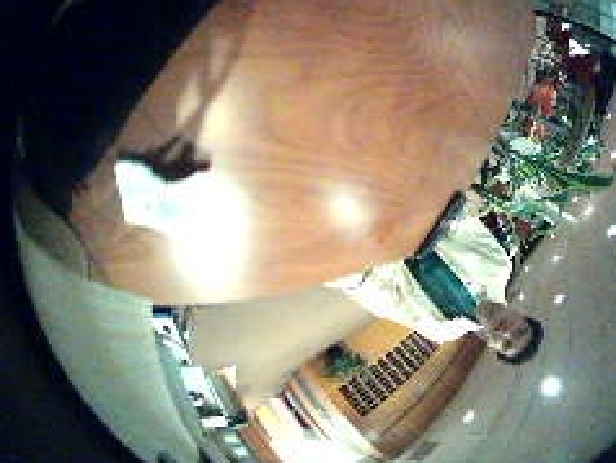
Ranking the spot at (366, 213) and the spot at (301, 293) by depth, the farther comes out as the spot at (301, 293).
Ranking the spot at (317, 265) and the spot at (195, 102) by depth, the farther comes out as the spot at (317, 265).
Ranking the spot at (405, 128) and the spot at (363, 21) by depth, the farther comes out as the spot at (405, 128).
